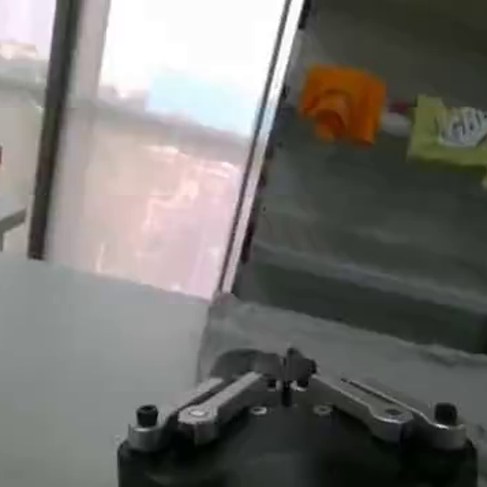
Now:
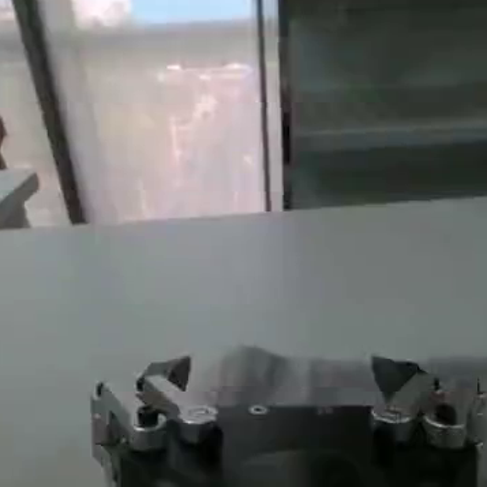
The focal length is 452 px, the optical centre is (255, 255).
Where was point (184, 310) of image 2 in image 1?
[123, 353]
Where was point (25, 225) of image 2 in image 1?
[4, 251]
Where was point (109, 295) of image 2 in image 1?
[66, 325]
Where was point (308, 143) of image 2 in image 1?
[266, 254]
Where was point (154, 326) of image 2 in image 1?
[96, 358]
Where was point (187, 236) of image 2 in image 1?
[141, 299]
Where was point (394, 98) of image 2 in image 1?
[348, 238]
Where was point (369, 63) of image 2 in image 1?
[335, 203]
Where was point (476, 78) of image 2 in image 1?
[419, 242]
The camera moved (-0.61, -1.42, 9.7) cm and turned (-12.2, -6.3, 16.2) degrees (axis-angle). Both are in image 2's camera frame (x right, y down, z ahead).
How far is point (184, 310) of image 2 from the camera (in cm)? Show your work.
Same point in image 1: (123, 353)
Lens distortion: small
Without the rotation = (123, 353) rotated by (12.2, 6.3, -16.2) degrees = (196, 280)
Parallax in y = 280 - 310 = -30 px
Pixels from centre = 280 - 255 = 25 px
Depth = (focal length × move down - pixels from centre × move ahead) / parallax = (452 × (-1.42) - 25 × 9.7) / (-30) = (-641.84 - 242.5) / (-30) = -884.34 / (-30) = 29.5 cm
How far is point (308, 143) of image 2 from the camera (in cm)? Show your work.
Same point in image 1: (266, 254)
Lens distortion: small
Without the rotation = (266, 254) rotated by (12.2, 6.3, -16.2) degrees = (302, 147)
Parallax in x = 302 - 308 = -6 px, too small to triangulate
Depth by eye ≈ 93.4 cm
